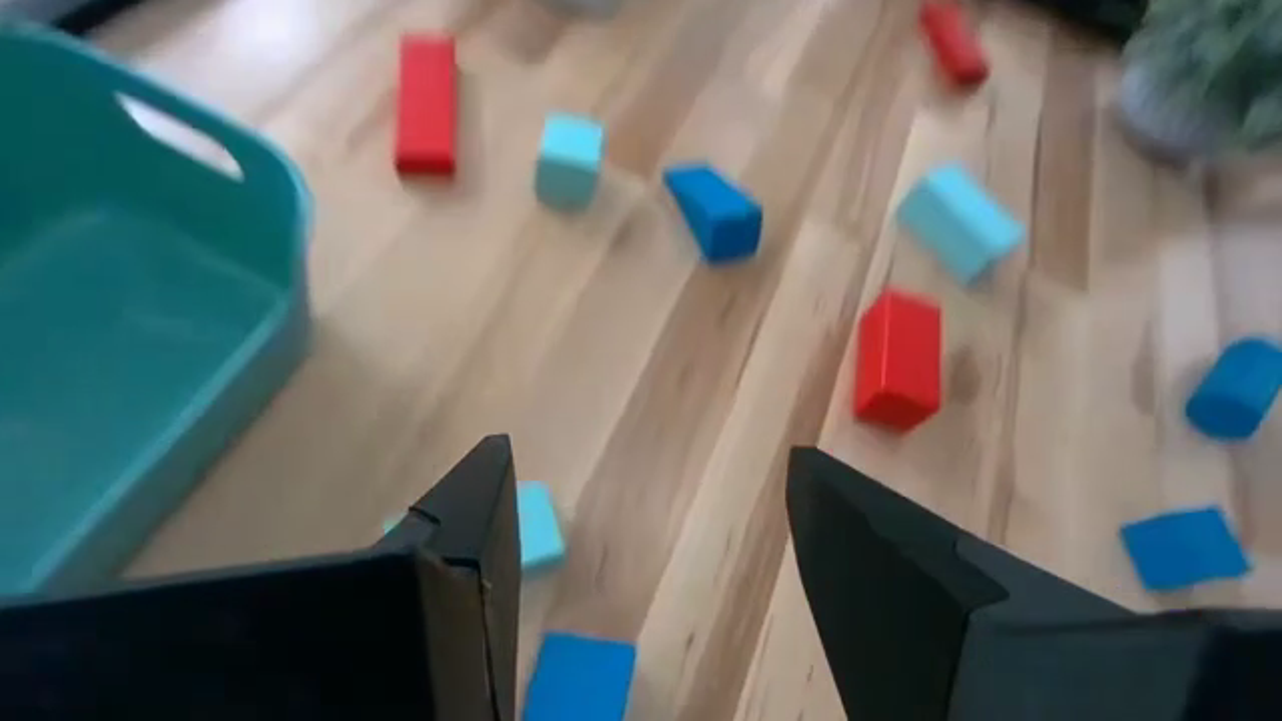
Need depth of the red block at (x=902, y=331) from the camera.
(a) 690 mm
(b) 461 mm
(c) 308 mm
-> (c) 308 mm
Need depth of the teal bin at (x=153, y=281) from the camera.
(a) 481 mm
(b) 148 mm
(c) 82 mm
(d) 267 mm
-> (d) 267 mm
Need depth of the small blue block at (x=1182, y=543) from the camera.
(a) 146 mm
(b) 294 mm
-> (b) 294 mm
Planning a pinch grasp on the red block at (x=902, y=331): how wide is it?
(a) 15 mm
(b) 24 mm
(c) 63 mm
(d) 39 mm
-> (d) 39 mm
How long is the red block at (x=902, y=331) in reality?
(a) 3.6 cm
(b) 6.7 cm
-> (b) 6.7 cm
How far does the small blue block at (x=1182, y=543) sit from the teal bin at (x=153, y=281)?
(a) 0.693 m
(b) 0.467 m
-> (b) 0.467 m
